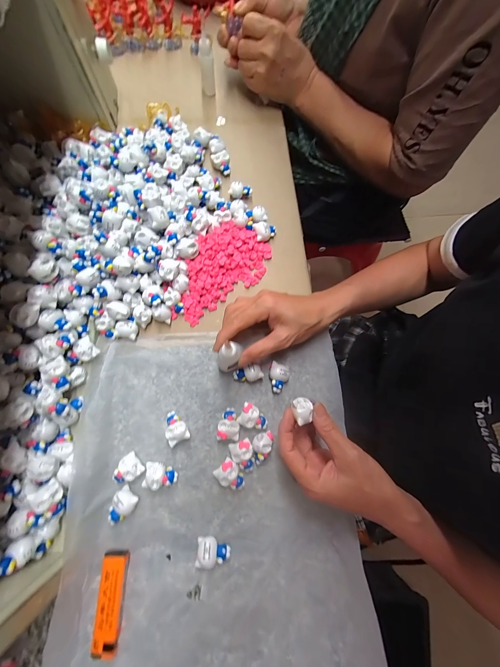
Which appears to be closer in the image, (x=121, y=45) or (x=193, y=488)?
(x=193, y=488)

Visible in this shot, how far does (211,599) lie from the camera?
10.33 inches

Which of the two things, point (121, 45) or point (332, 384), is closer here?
point (332, 384)

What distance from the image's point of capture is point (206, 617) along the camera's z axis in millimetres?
259

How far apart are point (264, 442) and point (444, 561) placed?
7.43 inches

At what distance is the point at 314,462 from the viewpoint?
0.899 ft

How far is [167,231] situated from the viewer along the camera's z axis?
0.335 m

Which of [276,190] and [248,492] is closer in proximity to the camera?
[248,492]

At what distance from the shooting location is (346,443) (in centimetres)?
24.5

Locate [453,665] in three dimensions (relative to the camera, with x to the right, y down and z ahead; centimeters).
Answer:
(89.7, 145.7, 114.5)

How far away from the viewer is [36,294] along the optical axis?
0.280 meters

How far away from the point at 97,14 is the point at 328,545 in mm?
840

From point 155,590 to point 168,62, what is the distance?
2.573 feet

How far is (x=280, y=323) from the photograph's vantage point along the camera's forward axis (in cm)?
28.8

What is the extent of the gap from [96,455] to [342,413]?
11.25 inches

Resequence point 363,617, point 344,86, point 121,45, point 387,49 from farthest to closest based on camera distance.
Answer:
point 121,45 → point 344,86 → point 387,49 → point 363,617

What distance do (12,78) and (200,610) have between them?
2.158ft

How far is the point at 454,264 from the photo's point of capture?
0.302m

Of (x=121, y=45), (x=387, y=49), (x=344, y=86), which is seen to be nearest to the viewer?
(x=387, y=49)

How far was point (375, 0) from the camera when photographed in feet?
1.009

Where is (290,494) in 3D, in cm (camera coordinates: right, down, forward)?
(4.6, 18.3, 29.8)

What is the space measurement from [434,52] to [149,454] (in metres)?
0.538

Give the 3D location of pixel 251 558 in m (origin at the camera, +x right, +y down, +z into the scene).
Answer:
(0.002, 0.239, 0.278)
